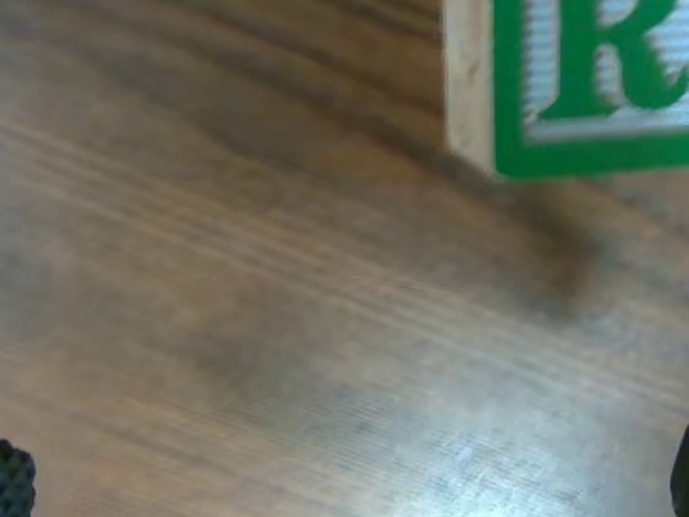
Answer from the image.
Is point (256,148) more than 2 inches from where the picture was taken? Answer yes or no.
Answer:
Yes.
Depth to the desk @ (106,197), please.
Answer:
It's about 4.3 inches away.
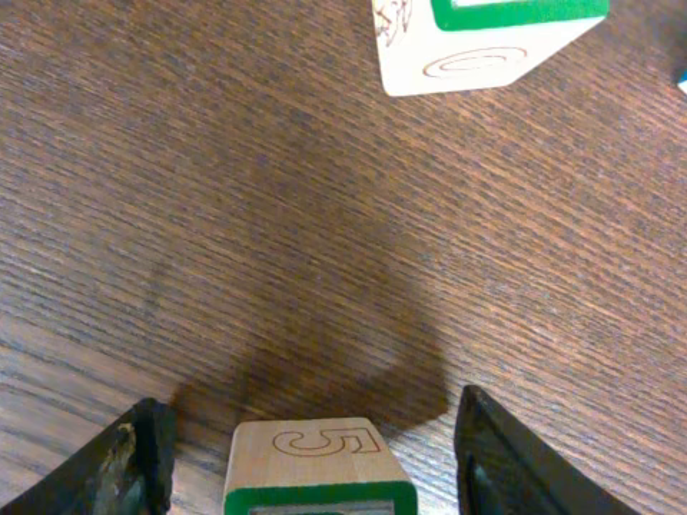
Is point (598,272) more than 8 inches from where the picture was taken? Answer yes or no.
Answer:
No.
Depth to point (540,442), please.
Answer:
It's about 3.1 inches away.
